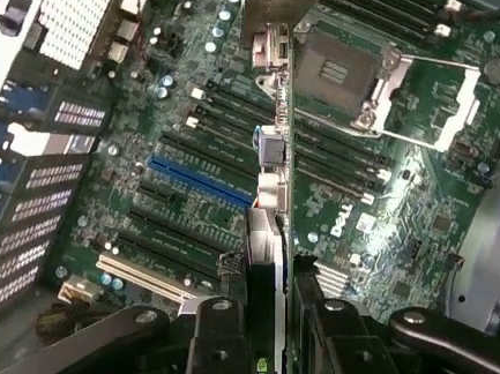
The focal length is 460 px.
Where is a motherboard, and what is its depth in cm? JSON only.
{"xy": [394, 171], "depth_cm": 34.5}
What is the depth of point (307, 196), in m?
0.345
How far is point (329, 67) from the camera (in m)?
0.346
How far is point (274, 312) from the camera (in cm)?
13.5
